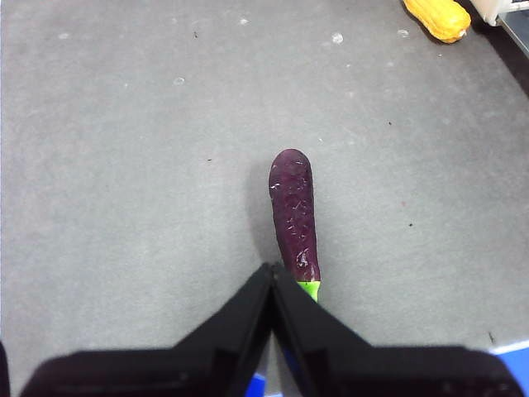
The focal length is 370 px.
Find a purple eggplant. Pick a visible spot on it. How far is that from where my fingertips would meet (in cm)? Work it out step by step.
Where the fingertips would meet: pixel (273, 289), depth ≈ 12.3 cm
Purple eggplant: pixel (294, 211), depth ≈ 33.8 cm
Ahead = object depth - fingertip depth = 33.8 - 12.3 = 21.5 cm
Right of the fingertips ≈ 2.1 cm
Down from the fingertips ≈ -1.8 cm
Straight-line distance = sqrt(ahead^2 + right^2 + down^2) = sqrt(21.5^2 + 2.1^2 + (-1.8)^2) = 21.7 cm
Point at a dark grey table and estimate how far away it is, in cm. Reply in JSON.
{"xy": [123, 165], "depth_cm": 44.2}
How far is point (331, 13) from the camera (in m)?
0.559
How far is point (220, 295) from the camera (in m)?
0.349
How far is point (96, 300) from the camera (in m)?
0.358
